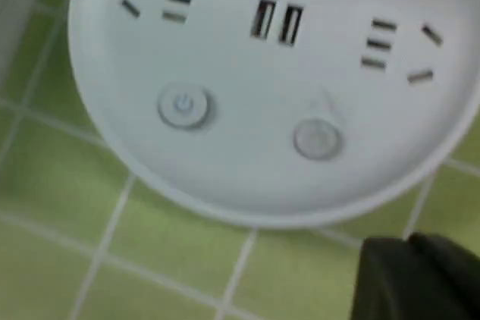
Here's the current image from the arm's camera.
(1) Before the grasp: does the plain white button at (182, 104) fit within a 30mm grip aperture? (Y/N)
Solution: Y
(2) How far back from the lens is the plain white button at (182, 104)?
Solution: 211mm, roughly.
